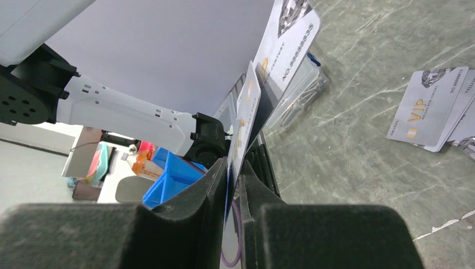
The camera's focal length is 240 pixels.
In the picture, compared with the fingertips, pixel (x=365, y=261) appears lower.
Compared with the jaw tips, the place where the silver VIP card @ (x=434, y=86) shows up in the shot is higher.
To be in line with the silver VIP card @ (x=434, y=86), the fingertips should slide 8 in right.
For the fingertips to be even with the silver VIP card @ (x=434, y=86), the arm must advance 5 in.
